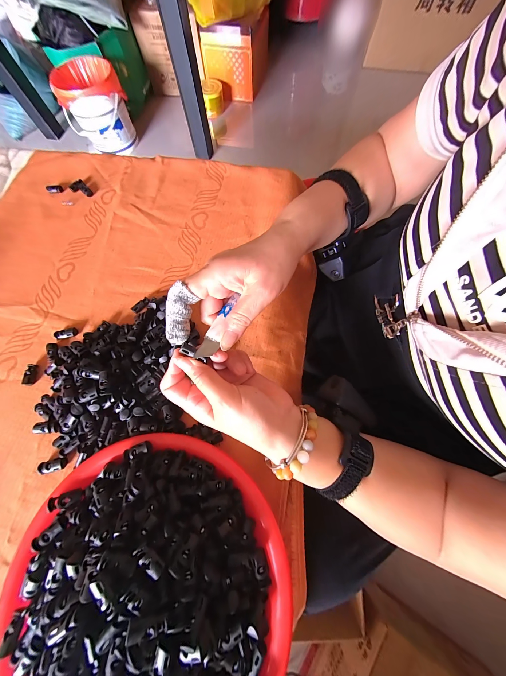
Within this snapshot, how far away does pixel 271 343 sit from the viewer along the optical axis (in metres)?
0.301

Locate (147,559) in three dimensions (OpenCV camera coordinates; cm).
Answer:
(-8.3, 17.4, 17.8)

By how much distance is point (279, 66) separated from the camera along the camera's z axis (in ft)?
4.609

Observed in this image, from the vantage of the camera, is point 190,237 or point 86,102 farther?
point 86,102

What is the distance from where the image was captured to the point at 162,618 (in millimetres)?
164

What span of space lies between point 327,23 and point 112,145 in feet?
5.272

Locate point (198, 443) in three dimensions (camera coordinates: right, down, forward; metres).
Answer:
(-0.059, 0.115, 0.245)

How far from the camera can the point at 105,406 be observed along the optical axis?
265 mm

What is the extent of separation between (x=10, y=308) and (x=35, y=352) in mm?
90

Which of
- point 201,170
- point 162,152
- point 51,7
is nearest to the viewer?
point 201,170

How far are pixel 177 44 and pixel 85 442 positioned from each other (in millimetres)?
1300

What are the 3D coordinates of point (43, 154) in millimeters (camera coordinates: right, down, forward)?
(-410, -358, 441)

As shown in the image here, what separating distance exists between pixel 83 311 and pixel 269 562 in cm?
38.0

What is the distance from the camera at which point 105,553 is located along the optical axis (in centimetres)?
17.8

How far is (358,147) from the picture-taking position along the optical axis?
10.17 inches

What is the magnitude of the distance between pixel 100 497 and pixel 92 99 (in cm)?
146.8

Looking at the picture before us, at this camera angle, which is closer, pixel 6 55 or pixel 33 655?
pixel 33 655

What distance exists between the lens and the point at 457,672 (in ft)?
1.428

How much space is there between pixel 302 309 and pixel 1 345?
43.4cm

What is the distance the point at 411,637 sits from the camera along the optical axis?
17.36 inches

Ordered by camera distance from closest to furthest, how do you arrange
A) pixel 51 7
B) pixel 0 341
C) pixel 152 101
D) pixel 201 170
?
pixel 0 341
pixel 201 170
pixel 51 7
pixel 152 101

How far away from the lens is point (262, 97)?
1.372 meters

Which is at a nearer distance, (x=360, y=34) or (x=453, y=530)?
(x=453, y=530)
